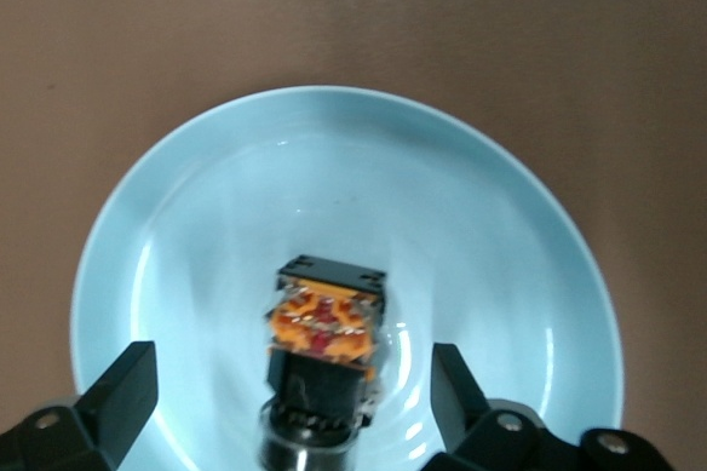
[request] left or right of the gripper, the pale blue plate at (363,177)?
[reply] Right.
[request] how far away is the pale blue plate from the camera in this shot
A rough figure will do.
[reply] Approximately 16 centimetres.
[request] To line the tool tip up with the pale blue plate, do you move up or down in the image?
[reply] Up.
